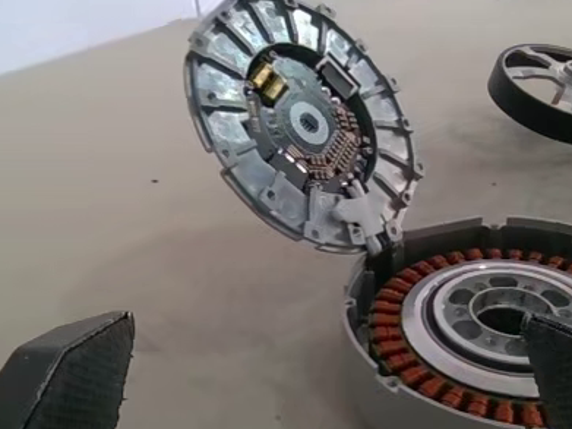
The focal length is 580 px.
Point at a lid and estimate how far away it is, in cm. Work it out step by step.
Position in the image: (302, 120)
Edge pixels: (205, 18), (402, 226)
Size in the image = sqrt((402 - 205)**2 + (226 - 18)**2) = 286 px
True size ~ 8.5 cm
Distance from the camera = focal length * true size / size in the image = 580 * 8.5 / 286 = 17.2 cm
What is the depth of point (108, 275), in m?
0.237
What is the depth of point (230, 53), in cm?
16.1
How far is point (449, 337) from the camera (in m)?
0.146
